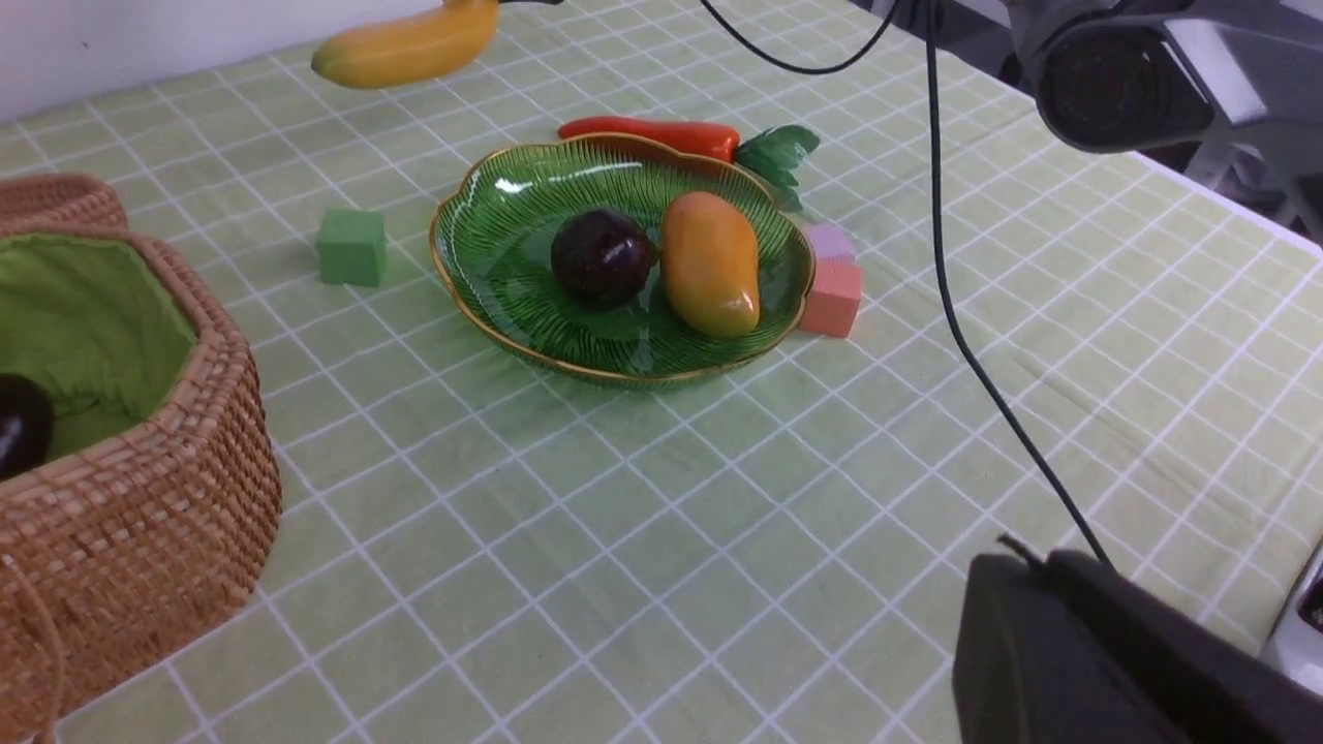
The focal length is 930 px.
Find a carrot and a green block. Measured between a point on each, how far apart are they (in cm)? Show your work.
Carrot: at (700, 137), depth ≈ 69.4 cm
Green block: at (351, 236), depth ≈ 56.0 cm
Offset in the image plane ≈ 23.3 cm
Depth offset = 69.4 - 56.0 = 13.4 cm
Distance = √(offset in the image plane² + depth offset²) = √(23.3² + 13.4²) = 26.9 cm
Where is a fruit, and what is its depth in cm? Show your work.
Location: (709, 241)
Opposite edges: (660, 267), (756, 263)
Size in pixels = √((756 - 660)² + (267 - 263)²) = 96 px
Actual size ≈ 5.9 cm
Distance = focal length × actual size / size in pixels = 930 × 5.9 / 96 = 57.2 cm
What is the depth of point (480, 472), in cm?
49.0
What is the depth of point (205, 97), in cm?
69.7
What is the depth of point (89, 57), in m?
0.689
